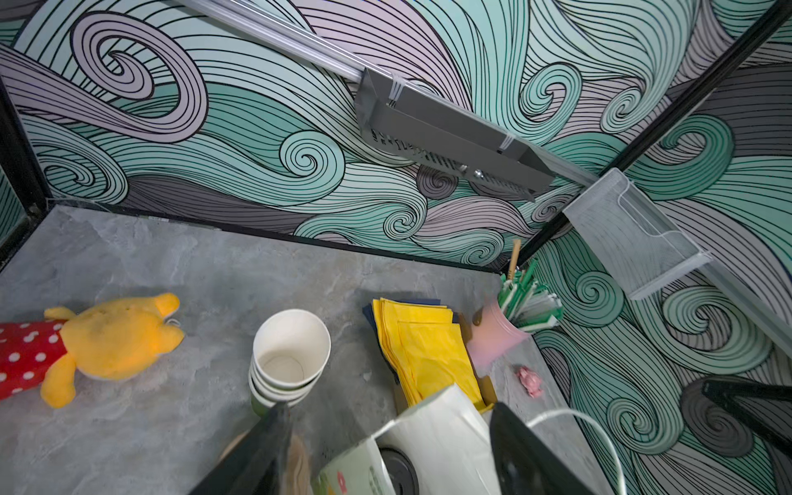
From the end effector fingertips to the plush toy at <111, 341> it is 43.8 centimeters.
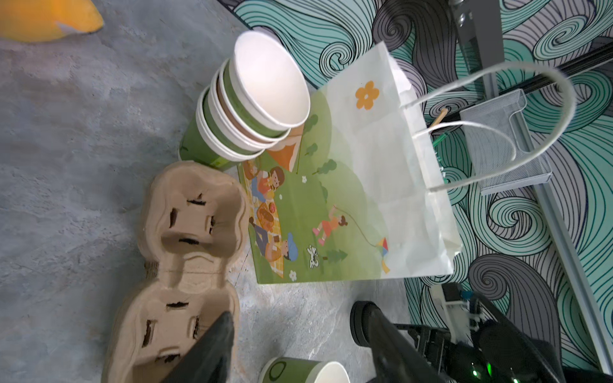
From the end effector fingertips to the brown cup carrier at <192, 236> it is 20.8 centimeters.
